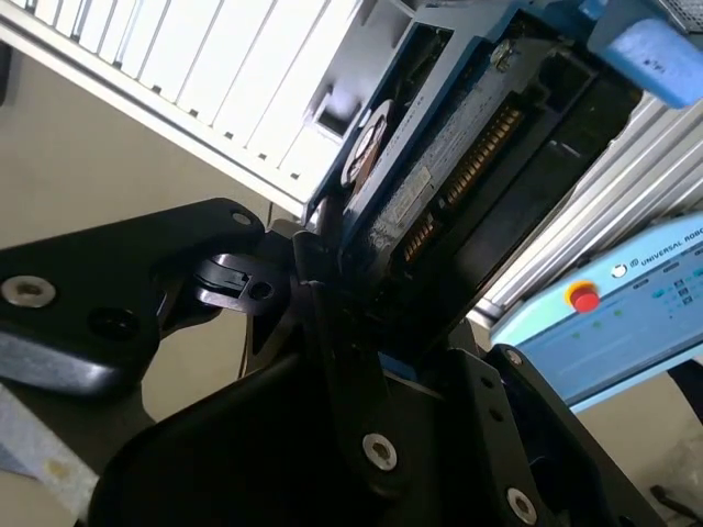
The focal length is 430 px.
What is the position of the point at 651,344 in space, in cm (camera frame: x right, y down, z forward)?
(39.1, 10.0, 56.0)

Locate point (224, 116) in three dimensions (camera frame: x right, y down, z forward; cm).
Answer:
(-13.2, -15.5, 44.5)

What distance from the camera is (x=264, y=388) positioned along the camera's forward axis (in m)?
0.073

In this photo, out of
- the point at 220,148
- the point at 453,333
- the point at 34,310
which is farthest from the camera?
the point at 220,148

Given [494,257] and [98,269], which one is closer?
[98,269]

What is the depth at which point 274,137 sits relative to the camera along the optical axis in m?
0.457

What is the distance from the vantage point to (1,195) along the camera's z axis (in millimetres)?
1359

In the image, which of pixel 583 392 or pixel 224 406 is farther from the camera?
pixel 583 392

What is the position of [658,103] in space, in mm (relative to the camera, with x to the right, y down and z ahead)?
(313, -167, 439)

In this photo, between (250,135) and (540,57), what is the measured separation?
41.1cm

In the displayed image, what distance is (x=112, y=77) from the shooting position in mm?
425

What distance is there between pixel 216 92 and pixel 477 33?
0.388 m

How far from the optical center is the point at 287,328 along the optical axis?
0.314ft

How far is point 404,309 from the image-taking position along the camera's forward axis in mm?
105

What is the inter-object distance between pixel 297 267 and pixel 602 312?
0.539 m

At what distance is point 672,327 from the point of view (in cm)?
54.7

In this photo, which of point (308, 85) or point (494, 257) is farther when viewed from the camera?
point (308, 85)

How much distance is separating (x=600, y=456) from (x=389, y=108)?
0.397 ft

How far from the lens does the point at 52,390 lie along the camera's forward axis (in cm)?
5.9

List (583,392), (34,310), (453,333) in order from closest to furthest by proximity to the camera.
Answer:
(34,310), (453,333), (583,392)

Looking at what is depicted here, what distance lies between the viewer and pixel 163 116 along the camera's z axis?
447mm

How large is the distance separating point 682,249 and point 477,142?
20.61 inches

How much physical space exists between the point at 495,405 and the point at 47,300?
3.18 inches
